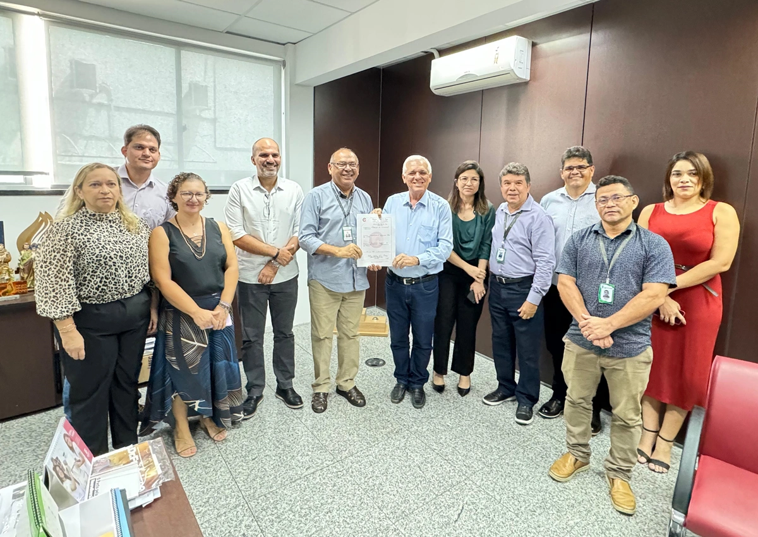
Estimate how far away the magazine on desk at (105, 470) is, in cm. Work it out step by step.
Edge pixels: (43, 463), (171, 463)
True size ≈ 36.8 cm
Apparent size = 171 - 43 = 128 px
Focal length ≈ 450 px
Depth = focal length * true size / apparent size = 450 * 36.8 / 128 = 129.4 cm
